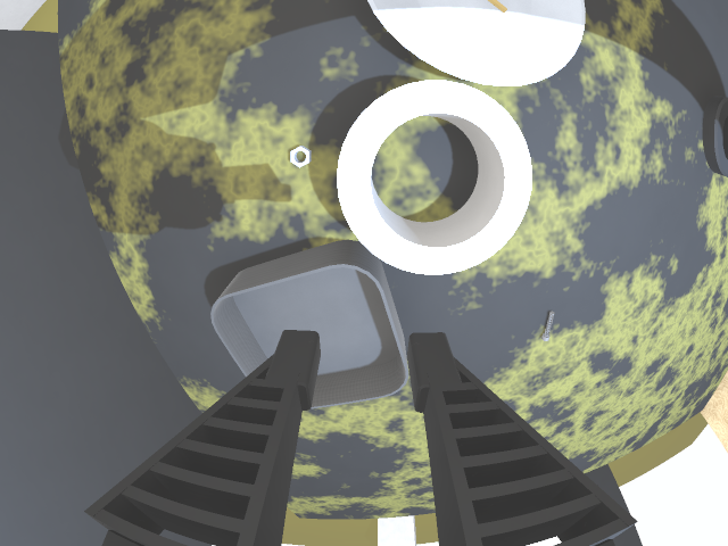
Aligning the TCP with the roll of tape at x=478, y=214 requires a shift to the right.
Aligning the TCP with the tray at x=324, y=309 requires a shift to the left.
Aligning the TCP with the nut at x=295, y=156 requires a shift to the left.
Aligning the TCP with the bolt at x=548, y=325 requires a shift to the right.
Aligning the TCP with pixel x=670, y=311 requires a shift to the right.
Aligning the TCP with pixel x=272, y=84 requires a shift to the left.
